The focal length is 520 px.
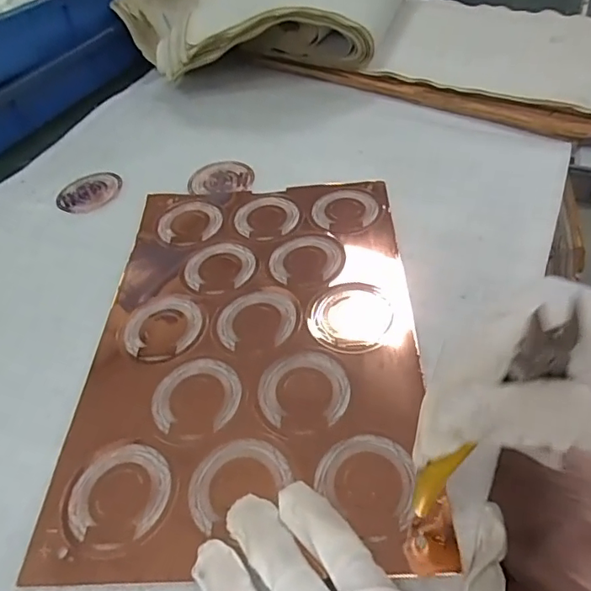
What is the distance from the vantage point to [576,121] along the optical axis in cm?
45.4

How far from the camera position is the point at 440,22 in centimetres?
59.9

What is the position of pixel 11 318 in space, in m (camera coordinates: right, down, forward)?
(-0.202, 0.016, 0.375)

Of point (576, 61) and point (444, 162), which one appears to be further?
point (576, 61)

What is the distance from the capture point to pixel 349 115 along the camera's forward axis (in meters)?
0.509

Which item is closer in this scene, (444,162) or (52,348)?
(52,348)

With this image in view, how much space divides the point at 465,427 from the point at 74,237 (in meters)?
0.363

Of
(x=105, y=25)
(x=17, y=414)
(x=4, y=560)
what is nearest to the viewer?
(x=4, y=560)

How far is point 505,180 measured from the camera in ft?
1.361

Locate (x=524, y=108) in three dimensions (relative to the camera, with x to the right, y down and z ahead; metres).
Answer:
(0.215, -0.176, 0.474)

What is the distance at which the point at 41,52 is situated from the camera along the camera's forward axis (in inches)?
21.88

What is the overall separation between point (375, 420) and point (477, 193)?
21.8cm

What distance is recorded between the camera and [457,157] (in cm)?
43.9

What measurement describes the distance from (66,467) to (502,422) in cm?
23.4

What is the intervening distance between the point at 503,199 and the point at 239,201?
0.216 m

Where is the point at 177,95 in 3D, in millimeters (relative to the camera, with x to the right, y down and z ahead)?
(-136, -231, 586)

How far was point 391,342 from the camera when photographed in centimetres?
32.8

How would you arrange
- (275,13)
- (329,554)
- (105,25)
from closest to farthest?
(329,554), (275,13), (105,25)

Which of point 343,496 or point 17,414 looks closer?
point 343,496

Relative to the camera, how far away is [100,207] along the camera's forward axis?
46.4cm

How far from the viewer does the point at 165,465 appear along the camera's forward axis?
0.292 m

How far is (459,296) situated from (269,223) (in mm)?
161

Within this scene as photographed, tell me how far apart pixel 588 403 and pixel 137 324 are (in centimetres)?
27.7
